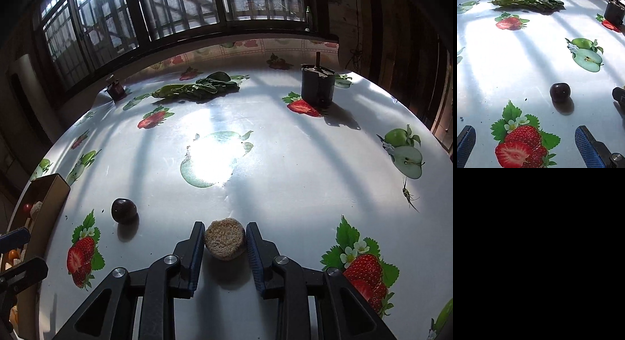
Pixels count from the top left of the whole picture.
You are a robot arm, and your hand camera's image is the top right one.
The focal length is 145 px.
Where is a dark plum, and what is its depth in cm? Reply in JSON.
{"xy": [560, 93], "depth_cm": 17.6}
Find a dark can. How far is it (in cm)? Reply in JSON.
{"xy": [615, 12], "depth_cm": 29.6}
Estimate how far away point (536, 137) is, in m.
0.16
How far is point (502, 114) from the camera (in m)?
0.18
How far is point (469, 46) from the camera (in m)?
0.25
